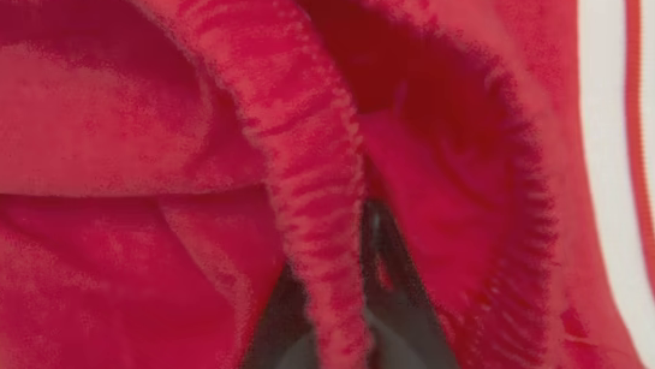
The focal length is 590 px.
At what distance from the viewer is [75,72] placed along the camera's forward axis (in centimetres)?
10.2

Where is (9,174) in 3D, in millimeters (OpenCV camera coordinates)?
(-60, -2, 110)

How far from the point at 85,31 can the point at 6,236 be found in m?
0.048

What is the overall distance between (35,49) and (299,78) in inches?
2.10

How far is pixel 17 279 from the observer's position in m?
0.117

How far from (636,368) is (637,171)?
3.9cm

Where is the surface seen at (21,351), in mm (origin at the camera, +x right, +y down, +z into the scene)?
(-60, 33, 115)

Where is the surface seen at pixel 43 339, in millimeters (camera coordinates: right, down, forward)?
(-56, 31, 116)

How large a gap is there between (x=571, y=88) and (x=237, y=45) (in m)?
0.077

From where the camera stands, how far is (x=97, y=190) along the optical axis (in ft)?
0.350

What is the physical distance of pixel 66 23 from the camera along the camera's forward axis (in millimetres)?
98

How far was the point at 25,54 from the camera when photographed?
10.3cm

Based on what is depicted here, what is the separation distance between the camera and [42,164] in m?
0.107

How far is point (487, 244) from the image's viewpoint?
10.0 centimetres

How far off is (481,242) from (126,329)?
73 millimetres

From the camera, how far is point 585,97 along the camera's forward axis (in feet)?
0.392

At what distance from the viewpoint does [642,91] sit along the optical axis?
0.399 feet
